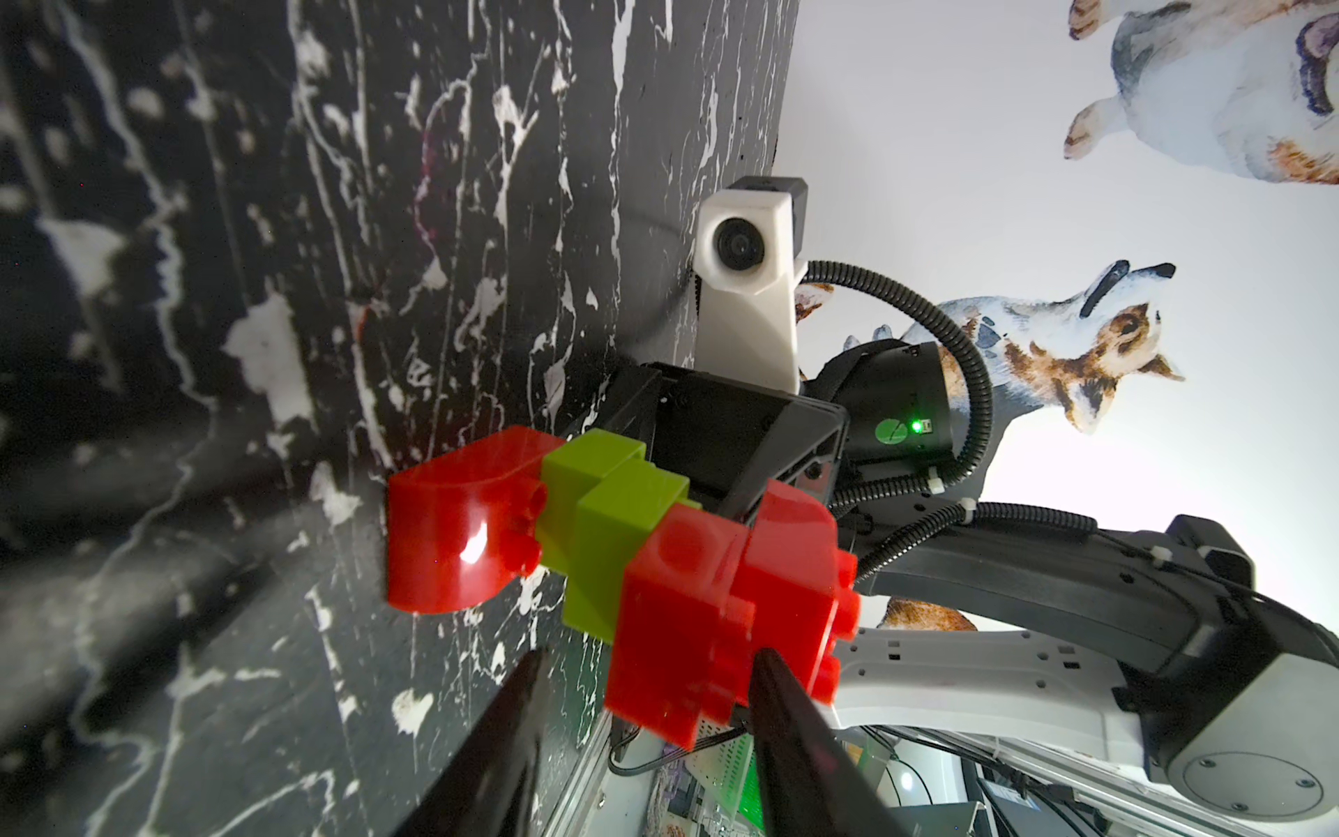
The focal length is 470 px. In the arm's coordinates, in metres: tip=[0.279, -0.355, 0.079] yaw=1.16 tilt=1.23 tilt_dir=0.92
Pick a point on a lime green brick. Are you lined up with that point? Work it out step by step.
Lime green brick: at (621, 510)
Spot straight below the gripper: (467, 598)
Offset right in the image ≈ 0.023 m
Offset up in the image ≈ 0.014 m
Image right, in the arm's axes = (cos(yaw), sin(yaw)) = (cos(1.16), sin(1.16)) = (0.399, 0.917)
Image up, in the arm's axes = (-sin(yaw), cos(yaw)) = (-0.917, 0.399)
Move = offset right × image right + offset up × image up = 0.023 × (0.399, 0.917) + 0.014 × (-0.917, 0.399) = (-0.004, 0.027) m
Target = tip + move = (0.279, -0.355) + (-0.004, 0.027) = (0.275, -0.328) m
Distance to move = √((-0.004)² + 0.027²) = 0.027 m
Lined up (within 0.02 m)? 0.027 ≥ 0.02, so no
